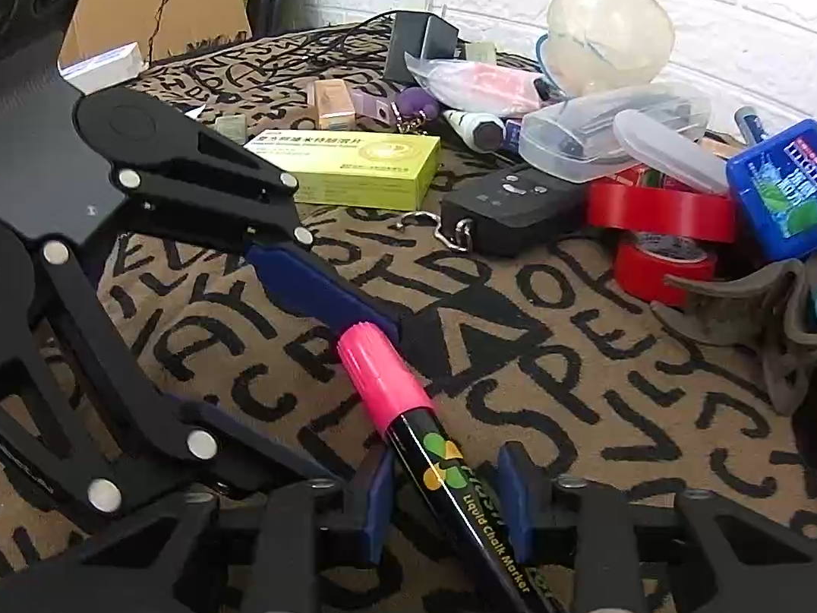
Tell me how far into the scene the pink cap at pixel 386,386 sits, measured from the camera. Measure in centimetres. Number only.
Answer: 15.5
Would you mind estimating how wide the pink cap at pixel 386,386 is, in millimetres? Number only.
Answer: 16
